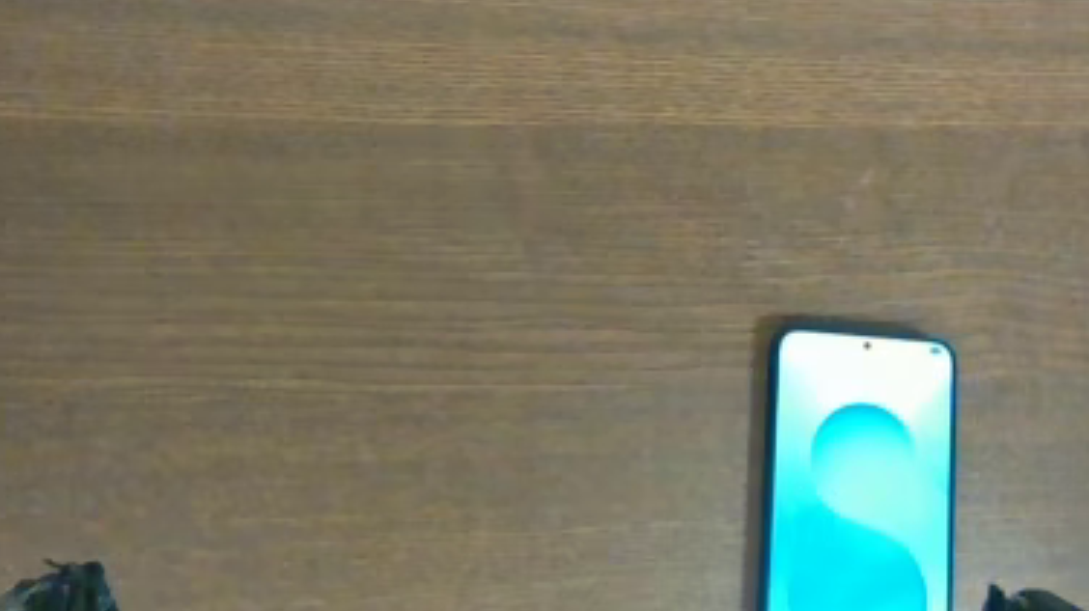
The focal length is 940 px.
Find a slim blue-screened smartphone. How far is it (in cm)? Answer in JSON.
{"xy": [861, 383], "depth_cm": 37.1}
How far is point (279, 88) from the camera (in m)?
0.365
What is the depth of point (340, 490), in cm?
34.7
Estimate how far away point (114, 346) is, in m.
0.343
